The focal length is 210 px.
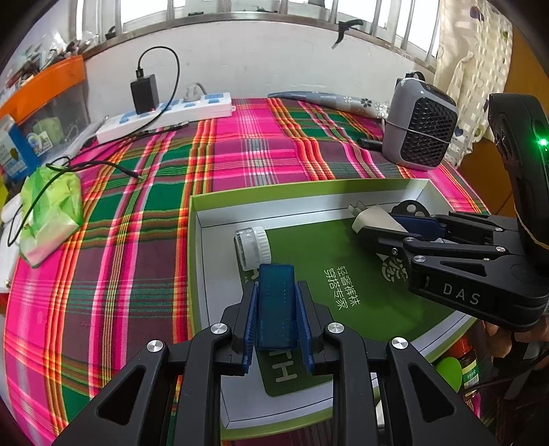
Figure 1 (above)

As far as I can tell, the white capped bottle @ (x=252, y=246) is 13 centimeters from the camera.
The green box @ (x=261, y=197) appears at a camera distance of 15 centimeters.
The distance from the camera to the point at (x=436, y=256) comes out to 9 centimeters.
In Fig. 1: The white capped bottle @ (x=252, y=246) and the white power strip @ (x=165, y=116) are 29 centimeters apart.
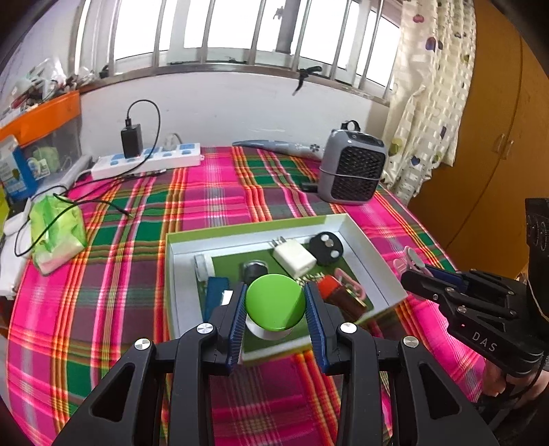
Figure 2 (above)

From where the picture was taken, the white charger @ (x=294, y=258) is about 23 centimeters away.
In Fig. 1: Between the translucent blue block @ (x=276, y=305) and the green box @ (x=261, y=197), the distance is 8 centimeters.
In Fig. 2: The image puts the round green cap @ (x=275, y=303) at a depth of 11 centimeters.
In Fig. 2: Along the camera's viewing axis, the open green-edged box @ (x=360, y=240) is 27 centimeters out.
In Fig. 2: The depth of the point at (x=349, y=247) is 29 centimeters.
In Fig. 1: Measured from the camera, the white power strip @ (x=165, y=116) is 27 centimeters away.
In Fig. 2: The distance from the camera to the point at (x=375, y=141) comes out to 30 centimeters.
